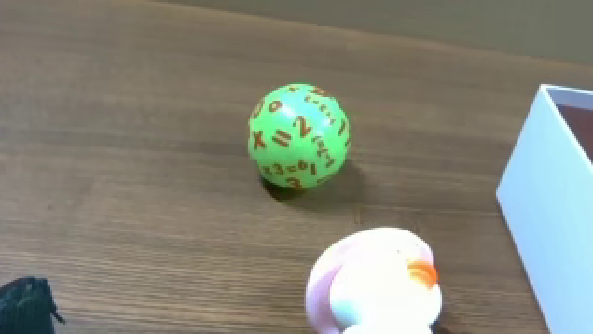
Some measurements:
(1) If objects in the photo were listed from top to bottom, which of the small white-and-pink duck at (385, 329) or the green ball at (301, 137) would come earlier?
Solution: the green ball
(2) Cropping in from just one edge, from which edge, bottom or top, would the green ball at (301, 137) survive longer than the small white-and-pink duck at (385, 329)?
Solution: bottom
